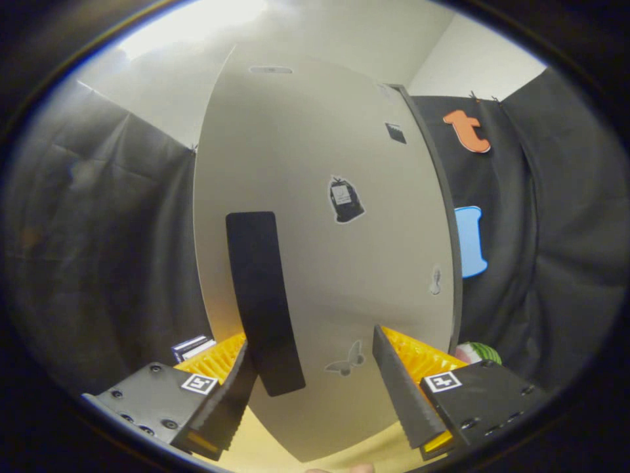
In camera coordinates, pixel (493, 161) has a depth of 23.1 inches.
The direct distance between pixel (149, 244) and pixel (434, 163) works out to 36.8 inches.
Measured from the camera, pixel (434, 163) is 11.6 inches away.
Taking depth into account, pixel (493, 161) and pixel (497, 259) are 17.7 inches apart.
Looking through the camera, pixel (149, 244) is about 26.0 inches away.
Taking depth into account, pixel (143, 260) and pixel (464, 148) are 52.8 inches apart.
